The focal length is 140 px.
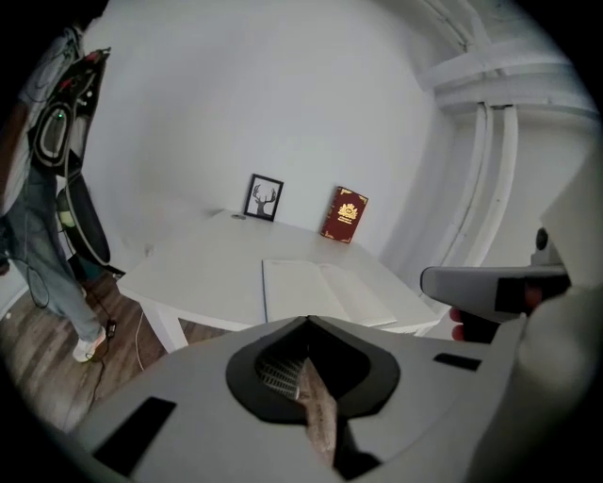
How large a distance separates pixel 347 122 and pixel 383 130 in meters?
0.23

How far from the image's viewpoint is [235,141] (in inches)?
21.11

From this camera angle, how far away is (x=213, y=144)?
51.9 centimetres

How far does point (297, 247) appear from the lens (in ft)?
1.63

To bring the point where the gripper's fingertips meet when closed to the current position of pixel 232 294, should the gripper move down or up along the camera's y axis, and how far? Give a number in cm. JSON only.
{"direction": "down", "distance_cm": 3.5}

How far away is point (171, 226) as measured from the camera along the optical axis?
0.62 meters

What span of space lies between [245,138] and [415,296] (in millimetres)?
961

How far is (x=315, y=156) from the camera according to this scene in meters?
0.62

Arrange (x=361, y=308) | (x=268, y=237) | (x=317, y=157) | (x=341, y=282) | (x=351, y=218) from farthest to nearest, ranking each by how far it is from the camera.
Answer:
(x=351, y=218)
(x=317, y=157)
(x=268, y=237)
(x=341, y=282)
(x=361, y=308)

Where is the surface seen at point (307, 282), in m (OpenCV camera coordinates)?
(0.010, 0.090, 0.318)

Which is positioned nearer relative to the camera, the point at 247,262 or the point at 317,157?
the point at 247,262

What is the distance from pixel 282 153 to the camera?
0.60 m

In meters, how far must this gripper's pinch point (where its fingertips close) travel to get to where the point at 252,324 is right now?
0.13

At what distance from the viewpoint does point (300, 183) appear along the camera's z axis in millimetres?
667

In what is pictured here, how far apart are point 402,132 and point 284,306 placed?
1055 millimetres

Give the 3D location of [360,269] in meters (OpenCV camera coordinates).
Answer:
(0.209, 0.096, 0.499)

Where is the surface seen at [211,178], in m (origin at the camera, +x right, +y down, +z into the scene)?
(-0.440, -0.310, 0.580)

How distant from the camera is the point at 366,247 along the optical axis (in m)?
0.87

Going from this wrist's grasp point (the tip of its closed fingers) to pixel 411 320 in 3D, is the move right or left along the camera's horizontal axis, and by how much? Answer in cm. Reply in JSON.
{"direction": "right", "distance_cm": 27.3}

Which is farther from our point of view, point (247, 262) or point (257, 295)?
point (247, 262)

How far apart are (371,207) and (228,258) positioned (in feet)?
2.55

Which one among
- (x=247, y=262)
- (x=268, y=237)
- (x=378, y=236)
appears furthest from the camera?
(x=378, y=236)

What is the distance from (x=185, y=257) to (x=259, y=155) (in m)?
0.55

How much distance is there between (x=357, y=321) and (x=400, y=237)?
88.5cm

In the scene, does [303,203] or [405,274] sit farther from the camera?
[405,274]

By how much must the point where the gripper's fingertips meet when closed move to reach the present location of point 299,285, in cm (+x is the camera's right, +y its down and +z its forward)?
(-1.7, 3.7, 18.9)

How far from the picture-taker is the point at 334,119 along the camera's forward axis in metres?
0.56
